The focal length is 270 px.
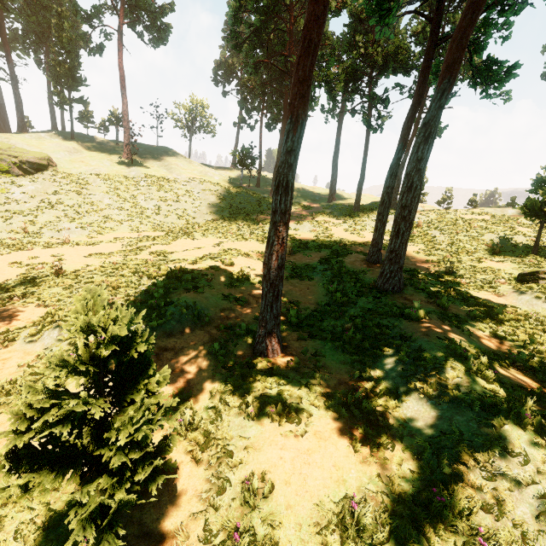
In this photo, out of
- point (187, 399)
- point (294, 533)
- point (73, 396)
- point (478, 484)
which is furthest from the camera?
point (187, 399)

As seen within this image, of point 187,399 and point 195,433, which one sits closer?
point 195,433

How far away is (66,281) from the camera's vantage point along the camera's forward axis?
13.9 m

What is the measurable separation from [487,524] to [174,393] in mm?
5851

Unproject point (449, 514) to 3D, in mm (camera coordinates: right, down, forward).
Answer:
(2435, 3343, 3773)

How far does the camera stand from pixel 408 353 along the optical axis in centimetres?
711

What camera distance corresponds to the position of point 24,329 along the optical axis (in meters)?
9.88

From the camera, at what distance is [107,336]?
112 inches

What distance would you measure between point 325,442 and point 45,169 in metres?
38.7

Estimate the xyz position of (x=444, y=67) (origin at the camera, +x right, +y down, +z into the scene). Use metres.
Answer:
(5.99, -7.15, 9.51)

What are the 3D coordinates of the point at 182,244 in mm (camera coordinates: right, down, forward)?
(-6712, -2131, 20359)

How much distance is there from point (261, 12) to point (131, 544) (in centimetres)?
3071

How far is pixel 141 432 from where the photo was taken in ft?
9.30

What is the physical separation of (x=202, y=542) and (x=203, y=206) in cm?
3063

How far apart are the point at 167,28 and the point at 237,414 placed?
50.6 metres

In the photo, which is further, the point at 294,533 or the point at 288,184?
the point at 288,184

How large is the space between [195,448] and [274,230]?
503cm

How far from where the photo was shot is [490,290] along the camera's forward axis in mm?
13172

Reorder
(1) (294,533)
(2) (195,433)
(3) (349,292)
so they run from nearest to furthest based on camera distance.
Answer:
(1) (294,533), (2) (195,433), (3) (349,292)

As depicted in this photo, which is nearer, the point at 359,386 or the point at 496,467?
the point at 496,467

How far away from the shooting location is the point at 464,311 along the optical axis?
10.6m

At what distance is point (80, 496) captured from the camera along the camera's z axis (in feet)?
9.01

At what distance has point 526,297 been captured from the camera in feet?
39.1
